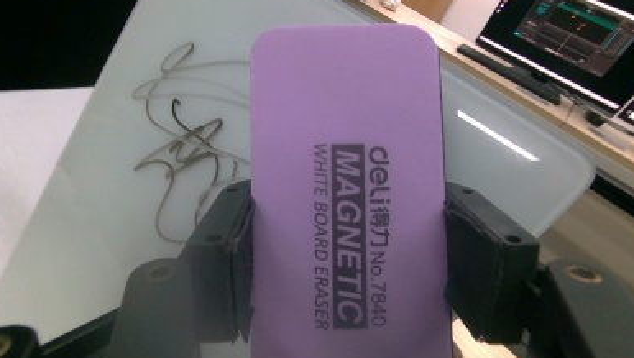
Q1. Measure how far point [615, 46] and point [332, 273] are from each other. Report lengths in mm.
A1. 1681 millimeters.

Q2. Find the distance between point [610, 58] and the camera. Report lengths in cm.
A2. 131.0 centimeters.

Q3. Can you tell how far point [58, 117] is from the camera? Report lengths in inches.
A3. 16.8 inches.

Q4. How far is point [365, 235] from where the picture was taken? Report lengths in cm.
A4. 8.8 centimeters.

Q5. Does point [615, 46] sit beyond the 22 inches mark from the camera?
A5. Yes.

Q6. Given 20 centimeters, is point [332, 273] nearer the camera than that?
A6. Yes.

